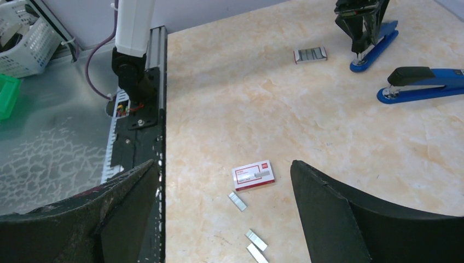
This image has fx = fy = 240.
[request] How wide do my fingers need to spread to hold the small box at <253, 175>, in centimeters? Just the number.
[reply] 4.0
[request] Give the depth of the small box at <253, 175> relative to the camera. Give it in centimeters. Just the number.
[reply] 40.9
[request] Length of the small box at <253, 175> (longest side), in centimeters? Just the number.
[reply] 6.7
